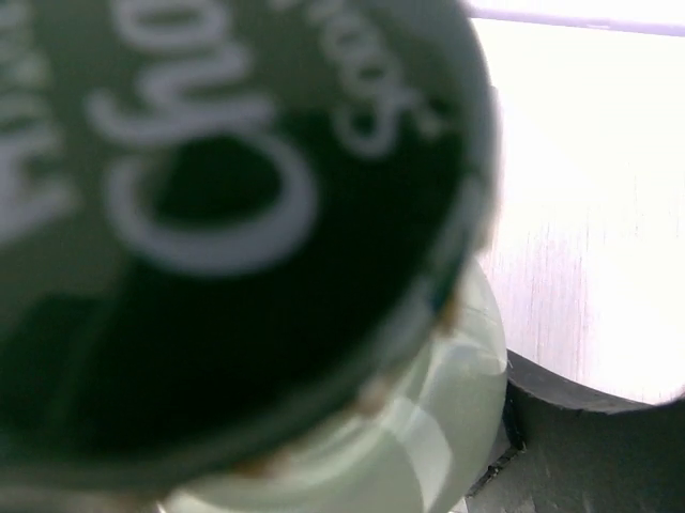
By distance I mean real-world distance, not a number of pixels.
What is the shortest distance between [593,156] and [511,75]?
0.057 metres

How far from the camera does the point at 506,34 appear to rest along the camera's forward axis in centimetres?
28.3

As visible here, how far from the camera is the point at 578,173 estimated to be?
0.621 feet

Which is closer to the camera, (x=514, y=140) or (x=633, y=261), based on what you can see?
(x=633, y=261)

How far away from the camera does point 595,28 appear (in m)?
0.281

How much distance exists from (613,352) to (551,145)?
0.311 ft

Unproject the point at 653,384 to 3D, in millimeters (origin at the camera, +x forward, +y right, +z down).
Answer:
(160, 116, 50)

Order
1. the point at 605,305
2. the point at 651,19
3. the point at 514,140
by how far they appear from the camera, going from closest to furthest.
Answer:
the point at 605,305
the point at 514,140
the point at 651,19

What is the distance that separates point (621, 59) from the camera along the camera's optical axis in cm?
26.3

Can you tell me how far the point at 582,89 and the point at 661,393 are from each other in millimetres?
141

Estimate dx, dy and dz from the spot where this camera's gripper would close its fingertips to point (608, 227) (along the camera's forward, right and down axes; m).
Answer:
(0.031, 0.116, -0.030)

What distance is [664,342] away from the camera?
164 mm

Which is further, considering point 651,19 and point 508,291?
point 651,19

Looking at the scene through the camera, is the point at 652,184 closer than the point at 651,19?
Yes

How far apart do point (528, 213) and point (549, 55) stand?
0.154 m

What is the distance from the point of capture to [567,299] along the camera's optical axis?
0.172 m

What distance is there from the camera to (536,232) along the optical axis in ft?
0.598

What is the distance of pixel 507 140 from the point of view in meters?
0.198

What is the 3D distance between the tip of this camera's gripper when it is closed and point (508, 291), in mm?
76

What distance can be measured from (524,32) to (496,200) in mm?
167

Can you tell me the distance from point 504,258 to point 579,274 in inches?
1.22

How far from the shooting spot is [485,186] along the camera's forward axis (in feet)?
0.636

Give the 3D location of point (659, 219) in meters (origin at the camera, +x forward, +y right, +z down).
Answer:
(0.179, 0.133, -0.015)

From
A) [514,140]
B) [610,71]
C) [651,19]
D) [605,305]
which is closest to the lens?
[605,305]

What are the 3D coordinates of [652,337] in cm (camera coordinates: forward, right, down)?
(16.5, 11.9, 3.3)
